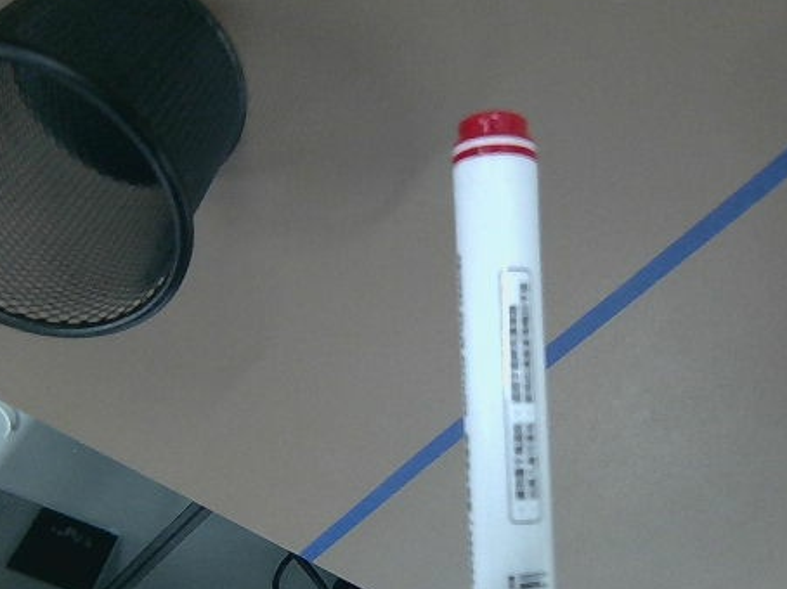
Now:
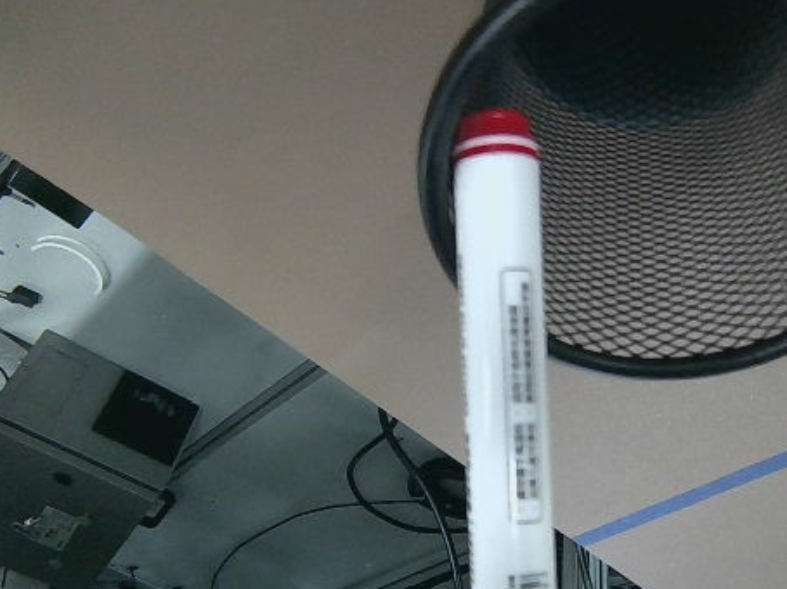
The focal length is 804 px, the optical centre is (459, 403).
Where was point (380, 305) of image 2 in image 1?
[49, 356]
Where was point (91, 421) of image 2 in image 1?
[5, 559]
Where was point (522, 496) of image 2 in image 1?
moved
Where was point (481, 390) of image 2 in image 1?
moved
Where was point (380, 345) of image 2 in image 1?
[62, 390]
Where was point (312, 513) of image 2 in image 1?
out of view
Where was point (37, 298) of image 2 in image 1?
out of view
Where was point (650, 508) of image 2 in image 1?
[346, 517]
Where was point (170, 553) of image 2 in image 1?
out of view
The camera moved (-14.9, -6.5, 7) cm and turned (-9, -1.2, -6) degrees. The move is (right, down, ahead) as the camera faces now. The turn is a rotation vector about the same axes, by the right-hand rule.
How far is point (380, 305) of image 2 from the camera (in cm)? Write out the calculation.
In image 1: (49, 356)
Lens distortion: small
Corrected for the turn = (49, 356) rotated by (9, 1.2, 6) degrees = (74, 186)
Parallax in x = 74 - 380 = -306 px
Pixels from centre = 74 - 459 = -385 px
Depth = (focal length × move right - pixels from centre × move ahead) / parallax = (804 × (-14.9) - (-385) × 7) / (-306) = (-11979.6 - (-2695)) / (-306) = -9284.6 / (-306) = 30.3 cm
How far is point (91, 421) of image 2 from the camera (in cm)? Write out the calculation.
In image 1: (5, 559)
Lens distortion: small
Corrected for the turn = (5, 559) rotated by (9, 1.2, 6) degrees = (26, 384)
Parallax in x = 26 - 91 = -65 px
Pixels from centre = 26 - 459 = -433 px
Depth = (focal length × move right - pixels from centre × move ahead) / parallax = (804 × (-14.9) - (-433) × 7) / (-65) = (-11979.6 - (-3031)) / (-65) = -8948.6 / (-65) = 137.7 cm
